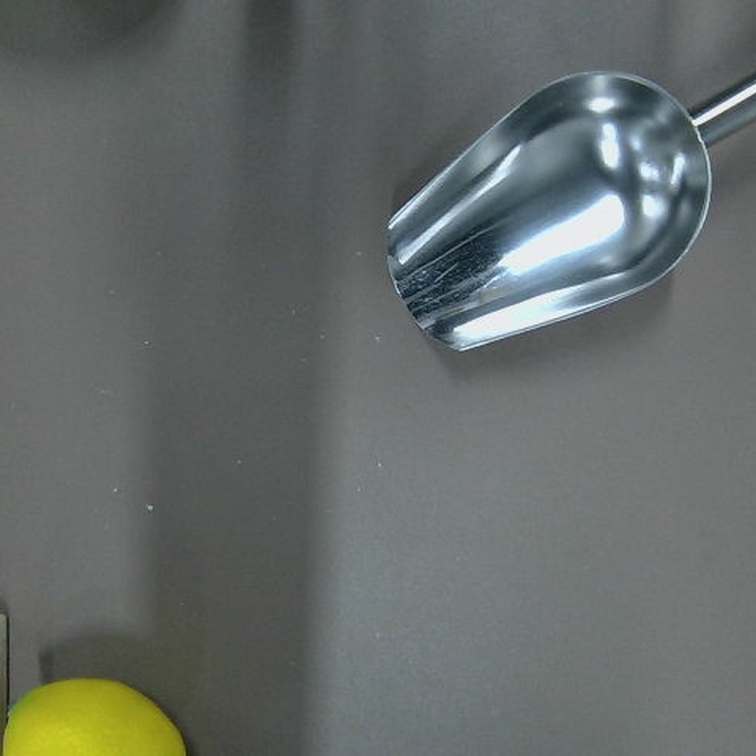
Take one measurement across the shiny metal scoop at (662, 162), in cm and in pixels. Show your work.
Real size ≈ 7.9 cm
Edge pixels: (593, 73), (703, 216)
Size in the image = √((703 − 593)² + (216 − 73)²) = 180 px
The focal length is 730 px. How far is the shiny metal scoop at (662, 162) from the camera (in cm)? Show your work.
Depth = focal length × real size ÷ size in the image = 730 × 7.9 ÷ 180 = 32.0 cm
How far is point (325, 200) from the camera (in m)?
0.358
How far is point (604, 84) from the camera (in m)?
0.319
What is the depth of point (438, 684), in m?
0.372
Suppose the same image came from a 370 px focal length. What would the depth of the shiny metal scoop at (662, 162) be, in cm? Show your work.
Depth = focal length × real size ÷ size in the image = 370 × 7.9 ÷ 180 = 16.2 cm
